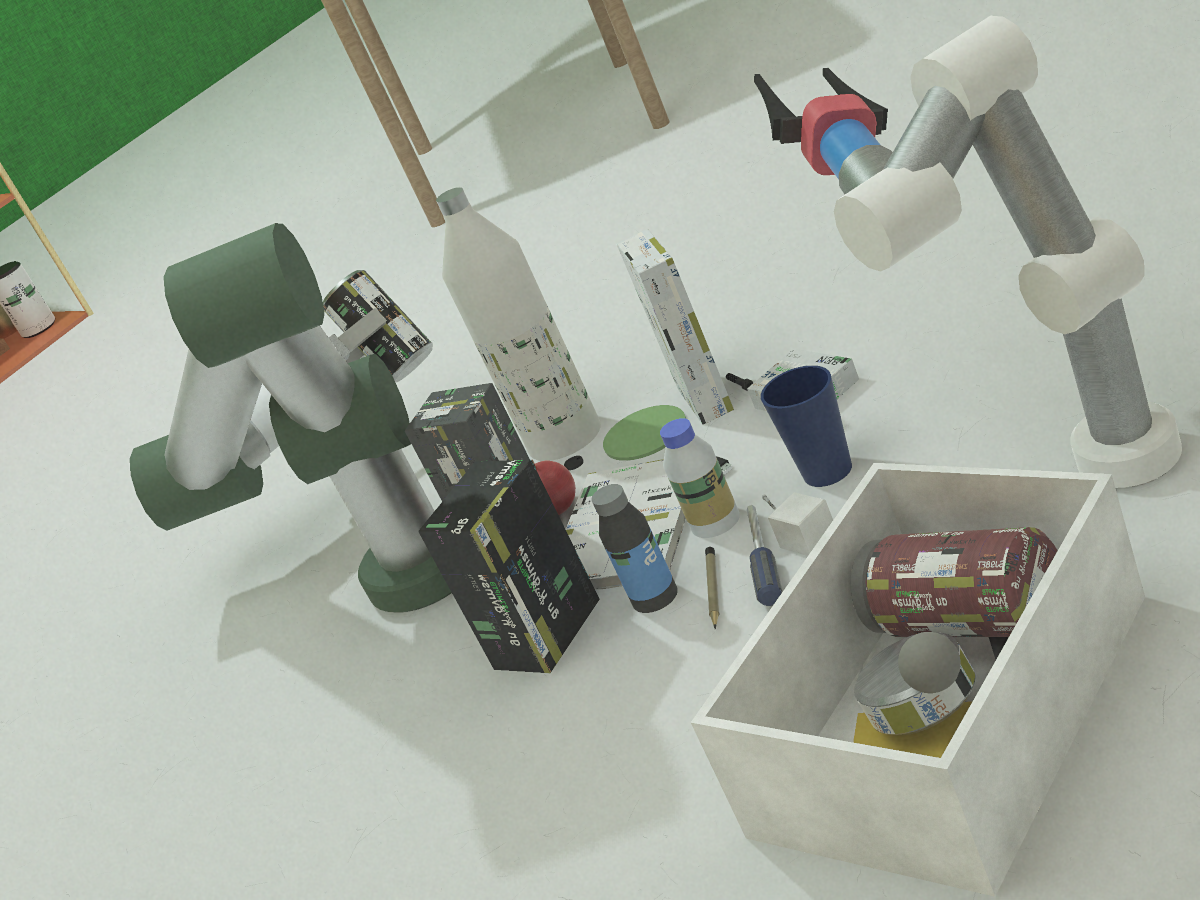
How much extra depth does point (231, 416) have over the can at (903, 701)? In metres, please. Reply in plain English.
Just about 0.41 metres.

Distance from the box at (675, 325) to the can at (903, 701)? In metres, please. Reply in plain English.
Looks like 0.61 metres.

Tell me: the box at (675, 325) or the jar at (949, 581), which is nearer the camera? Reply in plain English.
Going with the jar.

